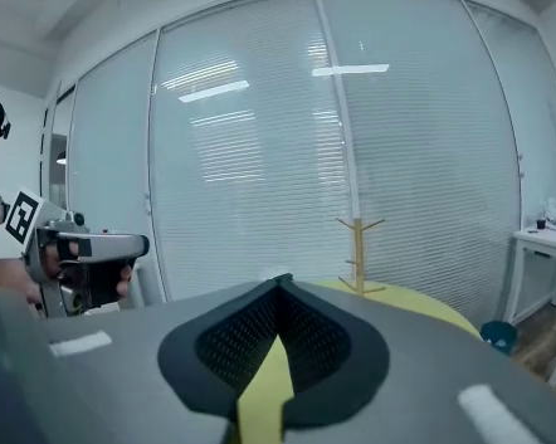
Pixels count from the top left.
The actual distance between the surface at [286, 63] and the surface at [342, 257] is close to 1000 millimetres.
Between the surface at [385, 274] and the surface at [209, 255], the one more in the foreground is the surface at [385, 274].
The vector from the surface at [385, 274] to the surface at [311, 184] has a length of 570 millimetres.
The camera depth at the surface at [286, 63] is 737 millimetres.
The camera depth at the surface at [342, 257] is 881 millimetres.
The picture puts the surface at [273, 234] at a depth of 913 millimetres.
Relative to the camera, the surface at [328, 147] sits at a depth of 799 millimetres.
